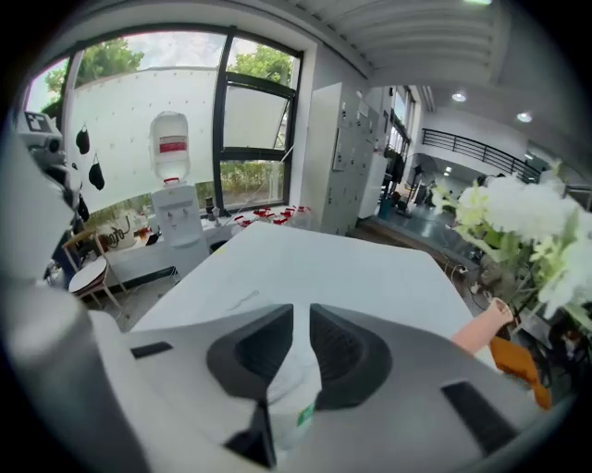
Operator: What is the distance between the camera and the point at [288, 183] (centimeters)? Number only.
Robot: 188.7
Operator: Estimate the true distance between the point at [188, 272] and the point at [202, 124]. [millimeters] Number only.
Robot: 1397
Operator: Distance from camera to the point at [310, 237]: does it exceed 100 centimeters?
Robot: No.
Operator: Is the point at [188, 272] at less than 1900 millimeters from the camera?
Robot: Yes.
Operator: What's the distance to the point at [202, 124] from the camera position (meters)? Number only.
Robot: 0.969
